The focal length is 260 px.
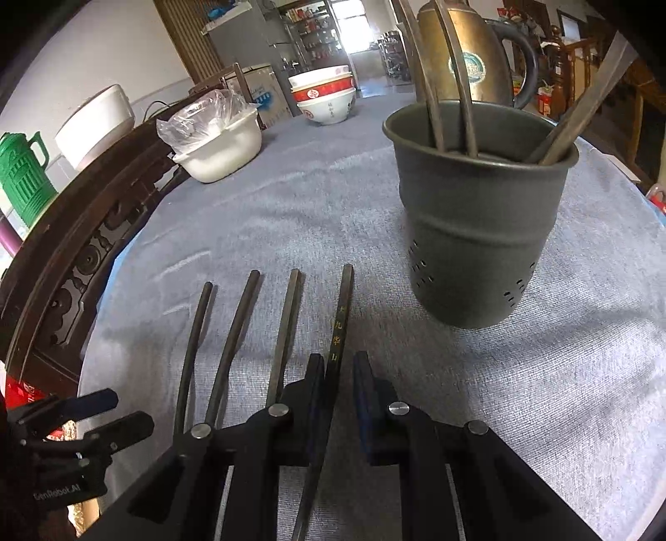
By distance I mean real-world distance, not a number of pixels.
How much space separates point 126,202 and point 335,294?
0.536 meters

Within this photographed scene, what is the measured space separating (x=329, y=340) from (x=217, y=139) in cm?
36.7

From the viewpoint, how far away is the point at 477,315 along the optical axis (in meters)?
0.115

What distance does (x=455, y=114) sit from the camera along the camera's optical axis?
95 millimetres

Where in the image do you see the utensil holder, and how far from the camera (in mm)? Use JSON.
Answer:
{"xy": [478, 232], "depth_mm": 75}

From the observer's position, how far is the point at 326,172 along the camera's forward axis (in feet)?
0.900

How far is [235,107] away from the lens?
32.1cm

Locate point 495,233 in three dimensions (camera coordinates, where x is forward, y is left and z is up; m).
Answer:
(0.072, -0.053, 0.020)

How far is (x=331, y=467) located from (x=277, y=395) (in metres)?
0.050

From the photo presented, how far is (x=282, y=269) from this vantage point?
0.196m

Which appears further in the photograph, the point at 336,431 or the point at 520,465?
the point at 336,431

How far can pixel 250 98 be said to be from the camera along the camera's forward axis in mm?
1093

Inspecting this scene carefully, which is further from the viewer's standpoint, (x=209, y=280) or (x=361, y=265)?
(x=209, y=280)

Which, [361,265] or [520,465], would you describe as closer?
[520,465]

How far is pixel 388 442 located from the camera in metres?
0.068

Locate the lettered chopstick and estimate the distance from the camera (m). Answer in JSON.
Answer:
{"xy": [338, 328], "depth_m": 0.148}

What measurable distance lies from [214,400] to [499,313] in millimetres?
173

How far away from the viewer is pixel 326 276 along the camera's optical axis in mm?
179

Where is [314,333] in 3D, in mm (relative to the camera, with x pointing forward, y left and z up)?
(154, 14, -25)
